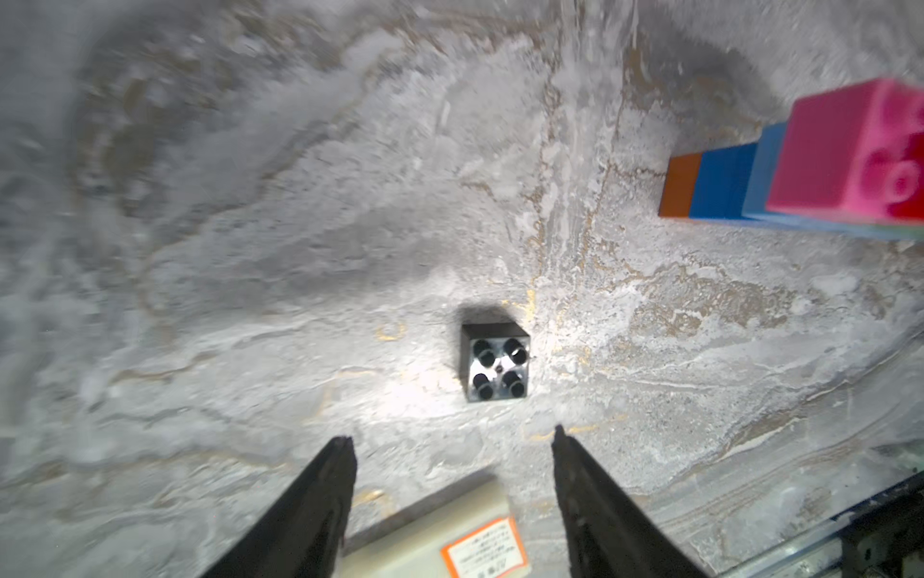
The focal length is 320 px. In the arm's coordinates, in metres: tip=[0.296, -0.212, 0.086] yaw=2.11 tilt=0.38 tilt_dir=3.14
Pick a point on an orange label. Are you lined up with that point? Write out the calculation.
Orange label: at (489, 552)
Spot straight below the gripper: (427, 355)
Offset right in the image ≈ 0.030 m
Offset up in the image ≈ -0.102 m
Image right, in the arm's axes = (cos(yaw), sin(yaw)) = (cos(2.11), sin(2.11)) = (-0.513, 0.858)
Image up, in the arm's axes = (-sin(yaw), cos(yaw)) = (-0.858, -0.513)
Move = offset right × image right + offset up × image up = 0.030 × (-0.513, 0.858) + (-0.102) × (-0.858, -0.513) = (0.072, 0.078) m
New position = tip + move = (0.296, -0.212) + (0.072, 0.078) = (0.368, -0.134) m
Distance to move = √(0.072² + 0.078²) = 0.106 m
Lined up (within 0.02 m)? 0.106 ≥ 0.02, so no
